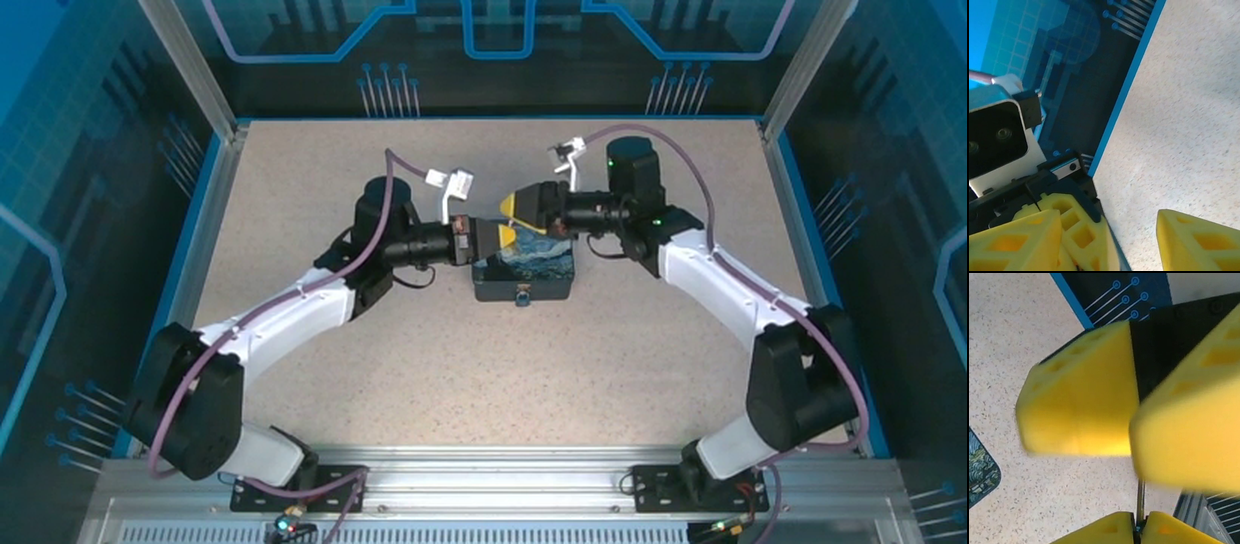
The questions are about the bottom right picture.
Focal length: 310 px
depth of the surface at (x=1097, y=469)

Depth: 48.5 cm.

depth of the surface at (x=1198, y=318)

Depth: 12.7 cm.

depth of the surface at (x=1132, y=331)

Depth: 12.8 cm.

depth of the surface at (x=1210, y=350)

Depth: 7.1 cm.

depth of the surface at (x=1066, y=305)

Depth: 65.5 cm.

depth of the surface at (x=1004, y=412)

Depth: 40.1 cm.

